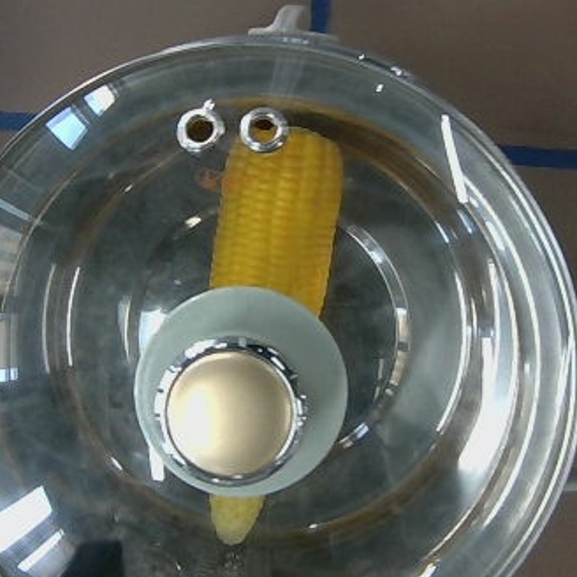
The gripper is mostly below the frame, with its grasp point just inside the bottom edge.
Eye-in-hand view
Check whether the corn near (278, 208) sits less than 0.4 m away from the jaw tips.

Yep

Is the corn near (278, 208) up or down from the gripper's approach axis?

Up

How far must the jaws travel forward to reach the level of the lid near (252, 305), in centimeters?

10.3 cm

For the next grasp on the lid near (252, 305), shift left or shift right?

Left

